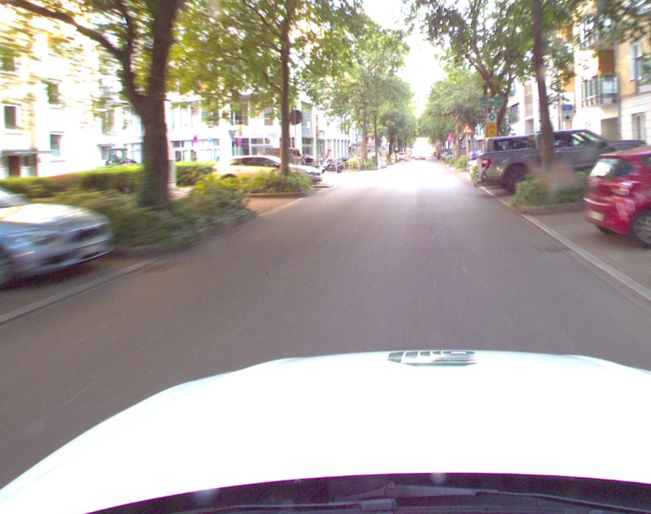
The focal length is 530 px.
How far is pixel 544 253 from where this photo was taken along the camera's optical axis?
7.47 meters

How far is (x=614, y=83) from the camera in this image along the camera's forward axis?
21.3 meters

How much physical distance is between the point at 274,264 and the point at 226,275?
0.74 m

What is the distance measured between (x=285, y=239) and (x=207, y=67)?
11.5 meters

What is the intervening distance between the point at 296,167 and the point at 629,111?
1422 centimetres

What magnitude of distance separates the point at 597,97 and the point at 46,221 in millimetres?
21955

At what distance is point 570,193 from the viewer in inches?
471

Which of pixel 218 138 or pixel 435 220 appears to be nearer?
pixel 435 220

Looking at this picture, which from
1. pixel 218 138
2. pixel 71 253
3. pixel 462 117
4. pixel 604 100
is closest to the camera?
pixel 71 253

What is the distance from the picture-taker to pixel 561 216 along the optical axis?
35.5 feet

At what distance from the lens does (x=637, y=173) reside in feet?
23.7

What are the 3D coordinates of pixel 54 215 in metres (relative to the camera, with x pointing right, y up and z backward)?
(-3.62, 0.65, -8.19)

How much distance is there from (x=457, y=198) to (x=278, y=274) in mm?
10624

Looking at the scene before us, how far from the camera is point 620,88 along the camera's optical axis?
21.0 metres

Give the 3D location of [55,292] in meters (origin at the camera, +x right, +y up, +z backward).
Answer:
(-3.19, -0.34, -7.46)

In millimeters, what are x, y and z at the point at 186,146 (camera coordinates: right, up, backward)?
(-11840, 9749, -48847)

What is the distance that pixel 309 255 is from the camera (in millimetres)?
8457

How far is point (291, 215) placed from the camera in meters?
14.3

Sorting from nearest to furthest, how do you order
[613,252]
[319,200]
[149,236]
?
[613,252]
[149,236]
[319,200]

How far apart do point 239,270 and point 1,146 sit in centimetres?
2474

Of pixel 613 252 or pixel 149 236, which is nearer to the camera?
pixel 613 252

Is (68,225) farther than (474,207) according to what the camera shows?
No

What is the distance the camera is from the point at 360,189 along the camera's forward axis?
21881 millimetres
